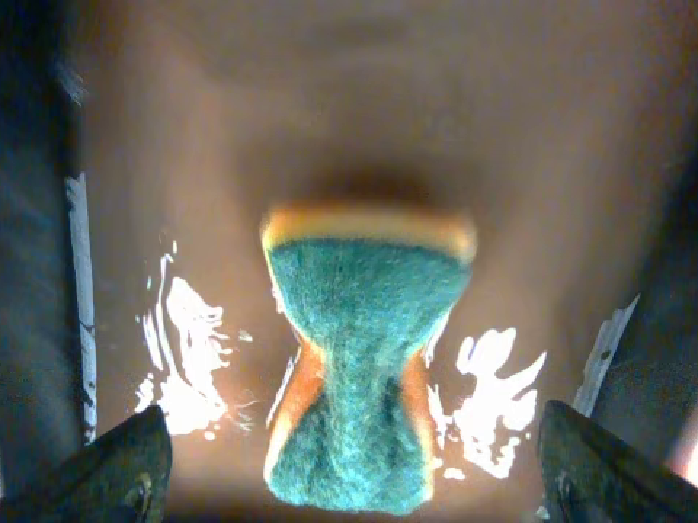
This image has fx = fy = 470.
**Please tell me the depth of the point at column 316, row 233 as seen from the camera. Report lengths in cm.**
approximately 11.8 centimeters

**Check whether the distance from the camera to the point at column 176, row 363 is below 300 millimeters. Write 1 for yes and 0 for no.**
1

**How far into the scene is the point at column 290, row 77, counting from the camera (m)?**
approximately 0.127 meters

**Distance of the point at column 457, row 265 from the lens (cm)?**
approximately 11.9 centimeters

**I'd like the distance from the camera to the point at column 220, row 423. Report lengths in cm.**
approximately 17.1 centimeters

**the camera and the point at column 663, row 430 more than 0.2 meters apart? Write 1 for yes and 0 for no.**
0

